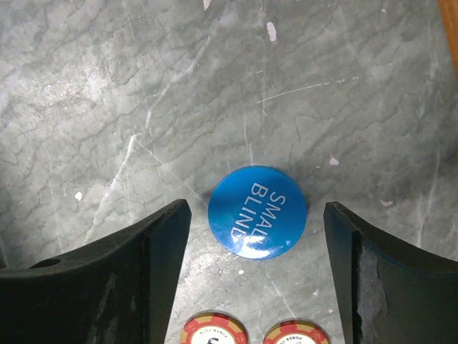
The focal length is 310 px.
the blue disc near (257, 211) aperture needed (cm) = 4.9
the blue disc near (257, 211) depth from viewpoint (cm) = 15.5
